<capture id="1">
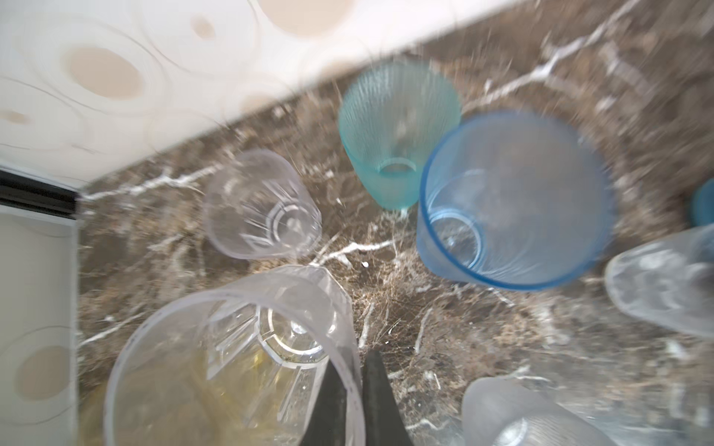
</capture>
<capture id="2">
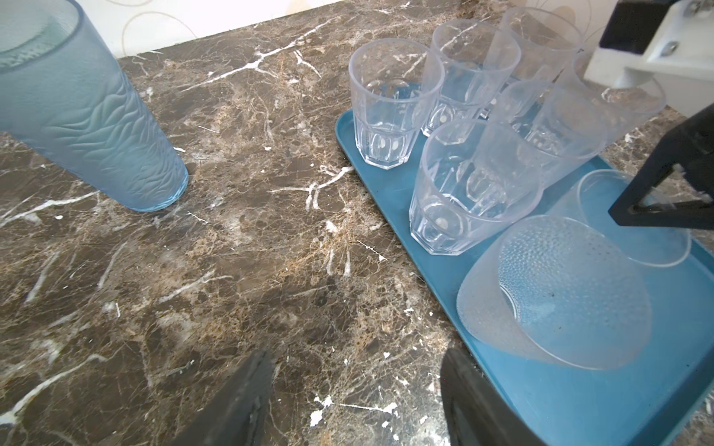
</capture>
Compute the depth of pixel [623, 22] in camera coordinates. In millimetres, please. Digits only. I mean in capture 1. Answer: 271
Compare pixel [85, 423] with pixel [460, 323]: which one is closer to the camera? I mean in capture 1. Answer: pixel [460, 323]
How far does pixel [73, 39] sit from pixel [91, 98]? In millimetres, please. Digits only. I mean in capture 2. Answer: 30
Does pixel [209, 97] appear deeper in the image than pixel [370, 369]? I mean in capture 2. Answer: Yes
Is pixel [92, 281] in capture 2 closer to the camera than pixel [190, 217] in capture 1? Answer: Yes
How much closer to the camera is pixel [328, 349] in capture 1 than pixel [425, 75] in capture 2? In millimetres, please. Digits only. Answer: 163
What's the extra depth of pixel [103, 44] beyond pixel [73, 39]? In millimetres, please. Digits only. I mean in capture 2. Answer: 23
